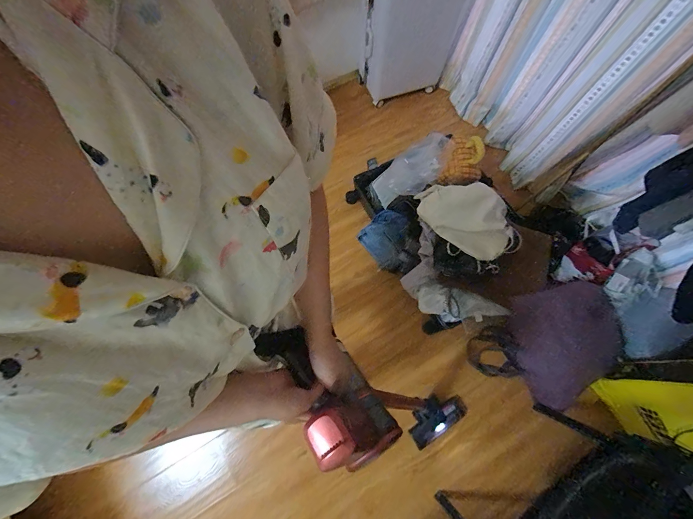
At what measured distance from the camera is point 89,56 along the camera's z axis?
0.458ft

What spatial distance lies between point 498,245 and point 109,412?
4.010ft

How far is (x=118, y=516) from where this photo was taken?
1.041m

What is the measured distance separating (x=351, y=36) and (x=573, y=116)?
1.157m

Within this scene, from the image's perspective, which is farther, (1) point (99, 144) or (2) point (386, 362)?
(2) point (386, 362)

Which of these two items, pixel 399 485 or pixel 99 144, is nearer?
pixel 99 144

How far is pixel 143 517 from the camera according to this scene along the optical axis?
1056 mm

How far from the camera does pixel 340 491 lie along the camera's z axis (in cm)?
116.8

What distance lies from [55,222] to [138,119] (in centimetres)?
6.7

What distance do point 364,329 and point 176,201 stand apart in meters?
1.305

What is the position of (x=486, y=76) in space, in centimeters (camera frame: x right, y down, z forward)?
(78.2, -102.9, 176.6)

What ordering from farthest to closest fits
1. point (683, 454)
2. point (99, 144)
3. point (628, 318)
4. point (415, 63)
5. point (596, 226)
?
1. point (415, 63)
2. point (596, 226)
3. point (628, 318)
4. point (683, 454)
5. point (99, 144)

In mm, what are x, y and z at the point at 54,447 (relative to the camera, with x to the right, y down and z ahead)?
(-172, 111, 186)

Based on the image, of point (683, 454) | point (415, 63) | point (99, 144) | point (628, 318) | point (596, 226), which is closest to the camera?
point (99, 144)

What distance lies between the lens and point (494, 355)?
130.7cm

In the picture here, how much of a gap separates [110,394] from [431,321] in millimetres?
1277

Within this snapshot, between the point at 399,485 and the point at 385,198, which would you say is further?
the point at 385,198

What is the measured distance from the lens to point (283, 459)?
4.037 feet

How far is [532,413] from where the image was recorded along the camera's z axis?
122.0cm

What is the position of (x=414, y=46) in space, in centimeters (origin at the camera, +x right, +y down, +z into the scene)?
(36.3, -113.1, 167.2)

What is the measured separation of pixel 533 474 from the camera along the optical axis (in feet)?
3.736

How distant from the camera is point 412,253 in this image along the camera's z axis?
1312 mm

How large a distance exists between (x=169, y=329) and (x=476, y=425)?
138.0 centimetres
